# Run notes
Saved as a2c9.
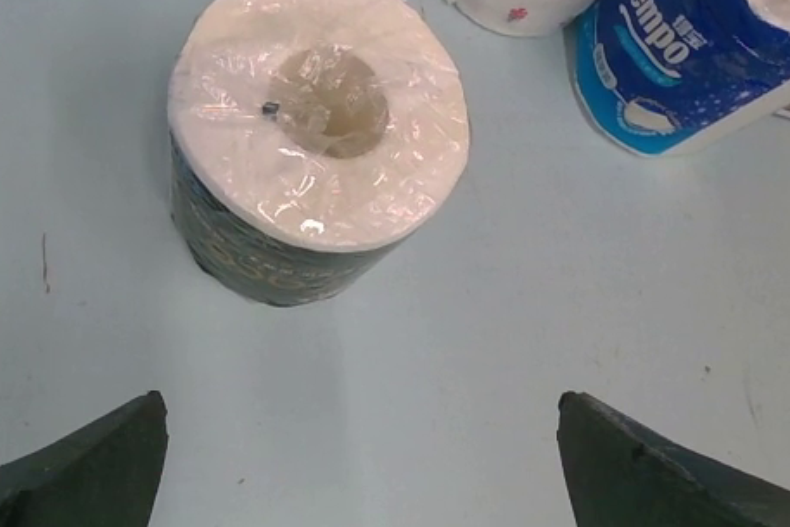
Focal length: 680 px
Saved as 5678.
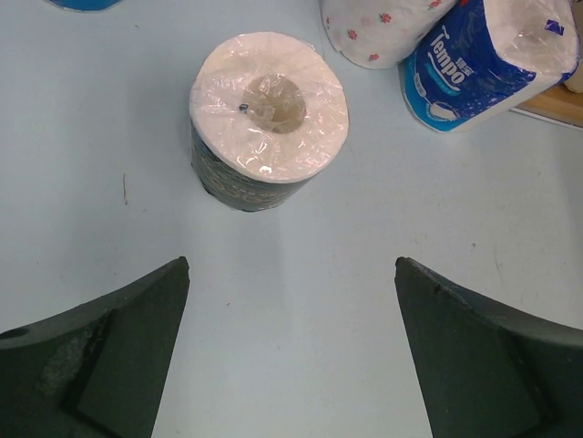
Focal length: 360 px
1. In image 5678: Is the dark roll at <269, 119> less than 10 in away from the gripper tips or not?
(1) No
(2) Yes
(2)
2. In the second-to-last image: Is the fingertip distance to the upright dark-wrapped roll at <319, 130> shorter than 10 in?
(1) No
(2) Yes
(2)
